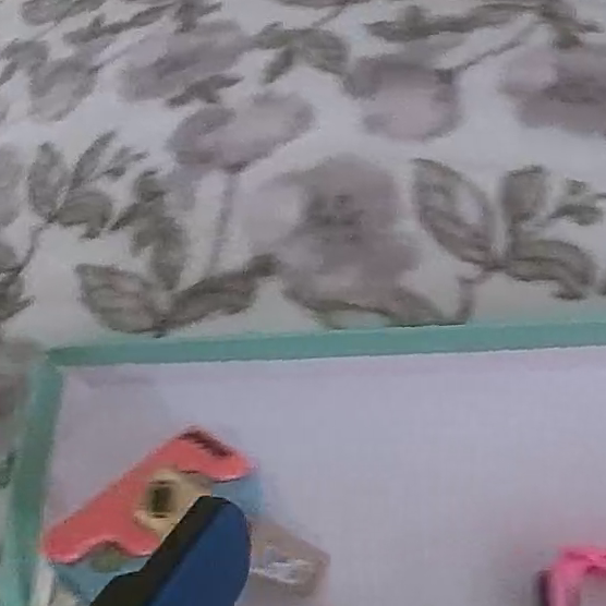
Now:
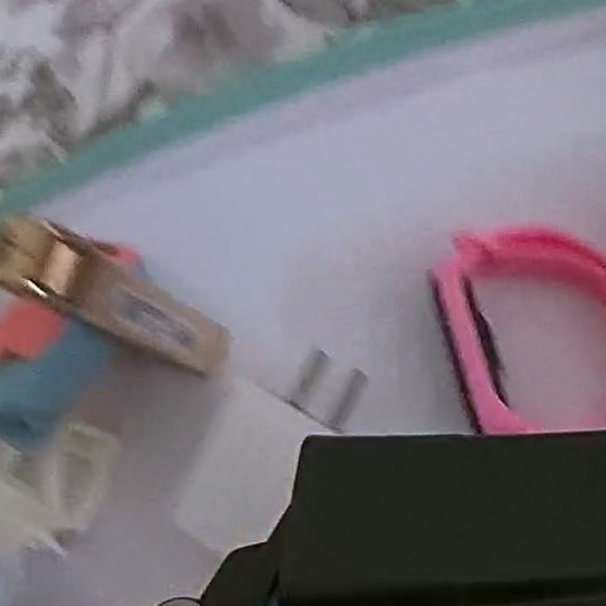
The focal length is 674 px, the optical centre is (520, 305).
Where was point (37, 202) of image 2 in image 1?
[142, 363]
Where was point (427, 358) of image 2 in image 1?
out of view
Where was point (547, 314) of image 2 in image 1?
out of view
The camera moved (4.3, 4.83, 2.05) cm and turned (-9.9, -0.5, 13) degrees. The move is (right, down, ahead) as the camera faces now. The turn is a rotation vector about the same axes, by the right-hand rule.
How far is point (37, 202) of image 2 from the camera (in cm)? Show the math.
In image 1: (142, 363)
Lens distortion: too large to triangulate
Estimated depth: about 18.6 cm
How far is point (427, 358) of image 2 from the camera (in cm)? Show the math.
In image 1: out of view, so can't triangulate
Estimated depth: about 17.7 cm
